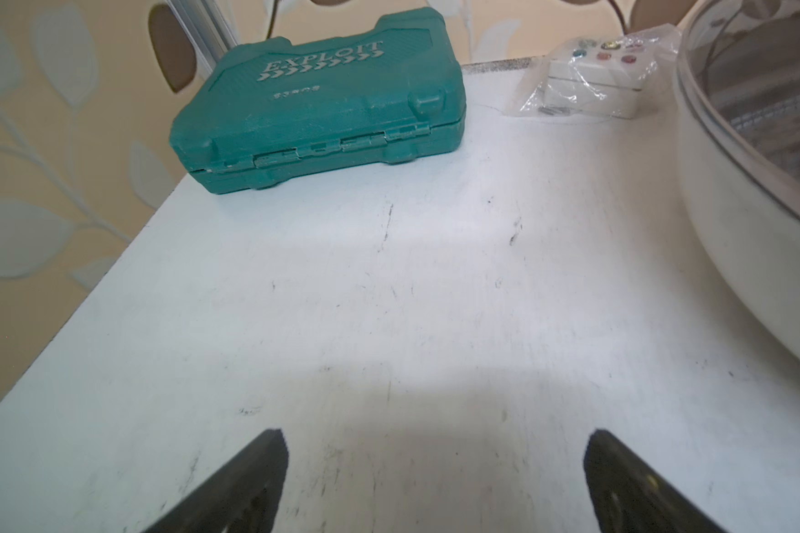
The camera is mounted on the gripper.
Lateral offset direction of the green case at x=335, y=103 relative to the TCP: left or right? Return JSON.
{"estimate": "left"}
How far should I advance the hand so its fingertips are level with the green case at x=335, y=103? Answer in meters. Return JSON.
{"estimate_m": 0.205}
